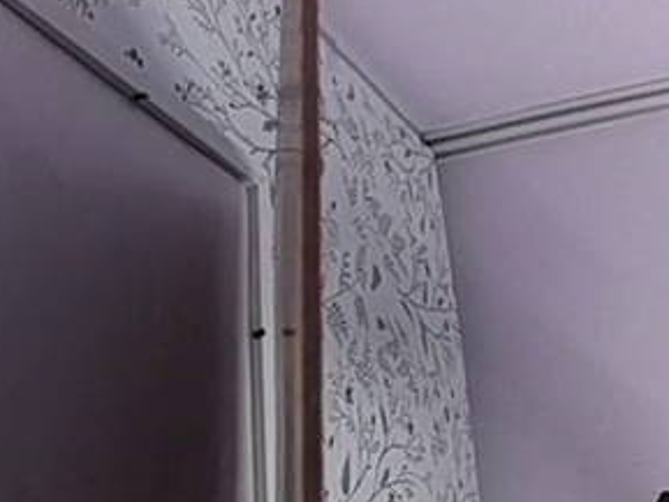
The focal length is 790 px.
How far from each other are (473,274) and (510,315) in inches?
2.72

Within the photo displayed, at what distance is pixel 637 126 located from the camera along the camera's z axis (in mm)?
918

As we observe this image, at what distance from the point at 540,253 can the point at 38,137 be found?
2.402 feet

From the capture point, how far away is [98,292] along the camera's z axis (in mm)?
316

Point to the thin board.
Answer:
[302,213]

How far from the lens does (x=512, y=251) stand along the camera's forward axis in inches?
37.12

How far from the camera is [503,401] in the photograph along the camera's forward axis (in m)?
0.906

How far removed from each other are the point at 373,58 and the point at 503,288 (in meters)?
0.334

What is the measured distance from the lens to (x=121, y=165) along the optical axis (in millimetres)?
349

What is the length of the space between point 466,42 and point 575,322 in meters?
0.356

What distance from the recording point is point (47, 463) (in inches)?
10.49

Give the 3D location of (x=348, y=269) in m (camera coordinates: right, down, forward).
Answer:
(0.010, 0.014, 0.597)

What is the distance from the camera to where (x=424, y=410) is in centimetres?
71.3

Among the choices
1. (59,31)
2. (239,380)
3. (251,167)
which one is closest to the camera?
(59,31)

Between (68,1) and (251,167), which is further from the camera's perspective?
(251,167)

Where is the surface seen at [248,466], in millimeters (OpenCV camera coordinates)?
(-45, 113, 401)

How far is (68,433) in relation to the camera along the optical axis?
0.919 feet

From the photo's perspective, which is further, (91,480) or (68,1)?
(68,1)
